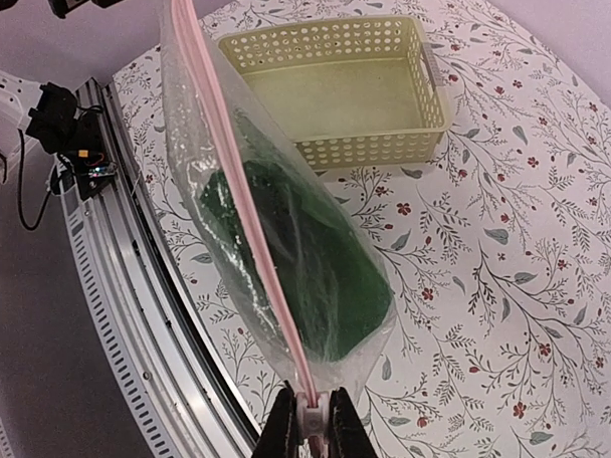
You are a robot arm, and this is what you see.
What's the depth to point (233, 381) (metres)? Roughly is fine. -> 0.36 metres.
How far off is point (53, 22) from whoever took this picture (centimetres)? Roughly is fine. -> 45 centimetres.
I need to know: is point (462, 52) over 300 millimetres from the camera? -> Yes.
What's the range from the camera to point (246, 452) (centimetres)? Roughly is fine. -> 33 centimetres.
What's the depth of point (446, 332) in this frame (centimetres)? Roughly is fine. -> 34 centimetres.
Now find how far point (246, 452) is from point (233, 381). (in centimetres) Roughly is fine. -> 9 centimetres.
